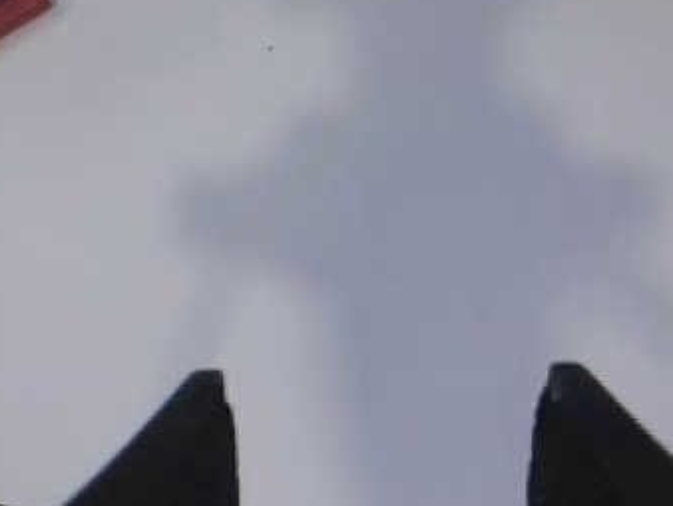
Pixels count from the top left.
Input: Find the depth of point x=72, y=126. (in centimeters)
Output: 35.1 cm
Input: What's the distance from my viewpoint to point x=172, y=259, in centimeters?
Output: 34.7 cm
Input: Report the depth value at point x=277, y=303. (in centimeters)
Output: 34.7 cm
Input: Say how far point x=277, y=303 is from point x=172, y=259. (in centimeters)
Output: 4.0 cm
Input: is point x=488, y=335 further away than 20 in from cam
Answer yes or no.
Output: No
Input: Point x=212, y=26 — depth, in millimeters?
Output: 356 mm
